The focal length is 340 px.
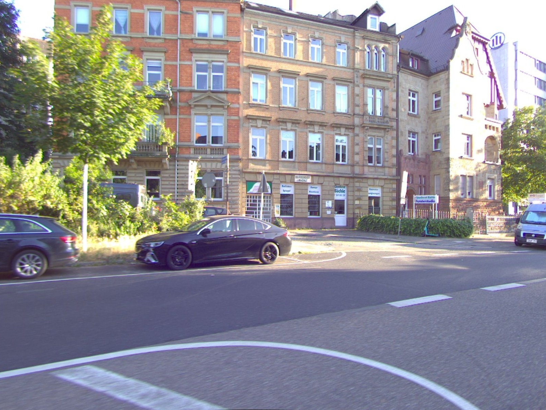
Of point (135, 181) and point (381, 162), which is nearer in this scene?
point (135, 181)

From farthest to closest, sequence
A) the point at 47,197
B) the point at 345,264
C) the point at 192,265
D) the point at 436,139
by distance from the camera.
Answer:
the point at 436,139 > the point at 47,197 > the point at 345,264 > the point at 192,265

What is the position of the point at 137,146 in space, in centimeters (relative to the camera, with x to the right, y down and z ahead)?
(-936, -385, 2266)

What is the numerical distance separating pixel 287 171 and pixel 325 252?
42.9 feet

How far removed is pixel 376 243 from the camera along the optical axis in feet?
56.3

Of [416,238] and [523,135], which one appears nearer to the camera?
[416,238]

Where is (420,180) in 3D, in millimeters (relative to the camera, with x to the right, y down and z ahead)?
(13053, -2085, 30633)

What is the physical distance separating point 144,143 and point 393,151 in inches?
785

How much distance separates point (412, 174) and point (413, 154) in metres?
1.71

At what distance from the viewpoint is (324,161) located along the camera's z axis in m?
26.7

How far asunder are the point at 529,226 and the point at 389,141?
12054 mm

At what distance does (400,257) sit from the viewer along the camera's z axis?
1204cm

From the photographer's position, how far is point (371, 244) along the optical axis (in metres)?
16.6

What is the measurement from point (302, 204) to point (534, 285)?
18.8m

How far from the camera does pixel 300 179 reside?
2581 cm

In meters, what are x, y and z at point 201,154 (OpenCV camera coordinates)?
(-5.12, -3.47, 23.77)

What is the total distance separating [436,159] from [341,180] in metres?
9.69

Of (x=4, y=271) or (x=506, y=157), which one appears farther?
(x=506, y=157)

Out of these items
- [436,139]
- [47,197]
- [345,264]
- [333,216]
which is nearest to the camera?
[345,264]

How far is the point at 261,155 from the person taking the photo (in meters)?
25.0

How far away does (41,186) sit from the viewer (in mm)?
12787

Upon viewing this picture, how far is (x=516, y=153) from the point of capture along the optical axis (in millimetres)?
39722

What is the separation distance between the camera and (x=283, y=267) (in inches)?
374
